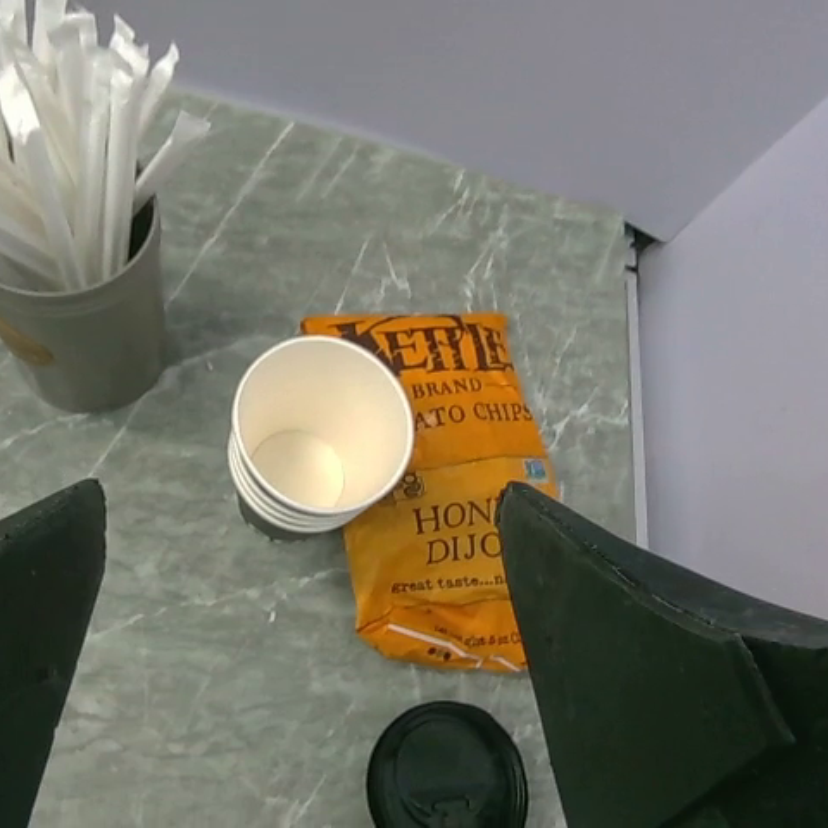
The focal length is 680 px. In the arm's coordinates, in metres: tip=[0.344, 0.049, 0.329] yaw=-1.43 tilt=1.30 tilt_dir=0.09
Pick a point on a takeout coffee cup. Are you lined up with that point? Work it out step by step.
Takeout coffee cup: pixel (319, 447)
Where the gripper would land if lowered straight down: (239, 637)
Error right in the image: about 0.042 m
Error up in the image: about 0.109 m
Image right, in the arm's axes = (cos(yaw), sin(yaw)) = (cos(-1.43), sin(-1.43)) = (0.140, -0.990)
Image up, in the arm's axes = (-sin(yaw), cos(yaw)) = (0.990, 0.140)
Move = error right * image right + error up * image up = 0.042 * (0.140, -0.990) + 0.109 * (0.990, 0.140) = (0.114, -0.026) m
New position = tip + move = (0.344, 0.049) + (0.114, -0.026) = (0.458, 0.023) m
Distance to move = sqrt(0.114^2 + (-0.026)^2) = 0.117 m
Lined up (within 0.02 m)? 0.117 >= 0.02, so no
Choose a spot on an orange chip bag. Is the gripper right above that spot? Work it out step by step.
Orange chip bag: pixel (426, 570)
Where the gripper would land if lowered straight down: (239, 637)
Error right in the image: about 0.121 m
Error up in the image: about 0.044 m
Image right, in the arm's axes = (cos(yaw), sin(yaw)) = (cos(-1.43), sin(-1.43)) = (0.140, -0.990)
Image up, in the arm's axes = (-sin(yaw), cos(yaw)) = (0.990, 0.140)
Move = error right * image right + error up * image up = 0.121 * (0.140, -0.990) + 0.044 * (0.990, 0.140) = (0.060, -0.114) m
New position = tip + move = (0.344, 0.049) + (0.060, -0.114) = (0.404, -0.065) m
Distance to move = sqrt(0.060^2 + (-0.114)^2) = 0.129 m
Lined up (within 0.02 m)? 0.129 >= 0.02, so no
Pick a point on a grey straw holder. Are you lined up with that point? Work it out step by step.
Grey straw holder: pixel (85, 345)
Where the gripper would land if lowered straight down: (239, 637)
Error right in the image: about -0.100 m
Error up in the image: about 0.147 m
Image right, in the arm's axes = (cos(yaw), sin(yaw)) = (cos(-1.43), sin(-1.43)) = (0.140, -0.990)
Image up, in the arm's axes = (-sin(yaw), cos(yaw)) = (0.990, 0.140)
Move = error right * image right + error up * image up = -0.100 * (0.140, -0.990) + 0.147 * (0.990, 0.140) = (0.132, 0.120) m
New position = tip + move = (0.344, 0.049) + (0.132, 0.120) = (0.476, 0.169) m
Distance to move = sqrt(0.132^2 + 0.120^2) = 0.178 m
Lined up (within 0.02 m)? 0.178 >= 0.02, so no
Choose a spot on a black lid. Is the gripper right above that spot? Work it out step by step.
Black lid: pixel (445, 768)
Where the gripper would land if lowered straight down: (239, 637)
Error right in the image: about 0.126 m
Error up in the image: about -0.075 m
Image right, in the arm's axes = (cos(yaw), sin(yaw)) = (cos(-1.43), sin(-1.43)) = (0.140, -0.990)
Image up, in the arm's axes = (-sin(yaw), cos(yaw)) = (0.990, 0.140)
Move = error right * image right + error up * image up = 0.126 * (0.140, -0.990) + (-0.075) * (0.990, 0.140) = (-0.057, -0.135) m
New position = tip + move = (0.344, 0.049) + (-0.057, -0.135) = (0.287, -0.086) m
Distance to move = sqrt((-0.057)^2 + (-0.135)^2) = 0.147 m
Lined up (within 0.02 m)? 0.147 >= 0.02, so no
